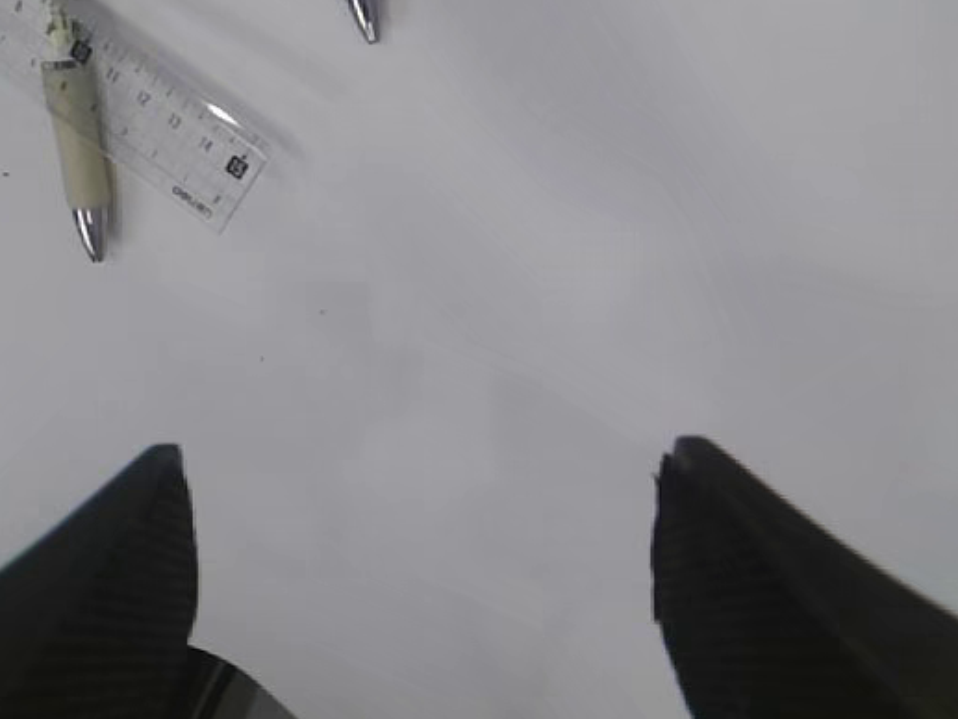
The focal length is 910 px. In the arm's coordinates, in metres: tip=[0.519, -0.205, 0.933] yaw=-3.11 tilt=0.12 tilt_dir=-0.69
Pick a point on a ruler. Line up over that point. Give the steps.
Ruler: at (175, 134)
Spot straight below the gripper: (456, 195)
Error right in the image ≈ -0.073 m
Error up in the image ≈ 0.019 m
Image right, in the arm's axes = (cos(yaw), sin(yaw)) = (cos(-3.11), sin(-3.11)) = (-1.000, -0.032)
Image up, in the arm's axes = (-sin(yaw), cos(yaw)) = (0.032, -1.000)
Move = error right × image right + error up × image up = -0.073 × (-1.000, -0.032) + 0.019 × (0.032, -1.000) = (0.074, -0.017) m
Goal = tip + move = (0.519, -0.205) + (0.074, -0.017) = (0.593, -0.222) m
Length of the move = √(0.074² + (-0.017)²) = 0.076 m
Lined up before moving (within 0.02 m)? 0.076 ≥ 0.02, so no
